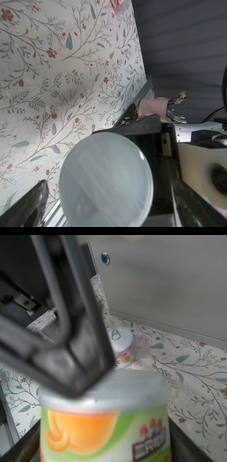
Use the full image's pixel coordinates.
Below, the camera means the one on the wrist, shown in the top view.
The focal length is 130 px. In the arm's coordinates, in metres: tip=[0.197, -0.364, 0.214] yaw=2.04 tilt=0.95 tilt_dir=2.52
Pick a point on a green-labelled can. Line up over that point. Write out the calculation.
Green-labelled can: pixel (105, 180)
Where the gripper would land: (104, 185)
Error right in the image ≈ 0.001 m
Error up in the image ≈ 0.003 m
Image right, in the arm's axes = (cos(yaw), sin(yaw)) = (cos(2.04), sin(2.04)) = (-0.452, 0.892)
Image up, in the arm's axes = (-sin(yaw), cos(yaw)) = (-0.892, -0.452)
Move = error right * image right + error up * image up = 0.001 * (-0.452, 0.892) + 0.003 * (-0.892, -0.452) = (-0.003, 0.000) m
New position = tip + move = (0.197, -0.364) + (-0.003, 0.000) = (0.194, -0.364) m
Length of the move = sqrt((-0.003)^2 + 0.000^2) = 0.003 m
Lined up before moving (within 0.02 m)? 0.003 < 0.02, so yes
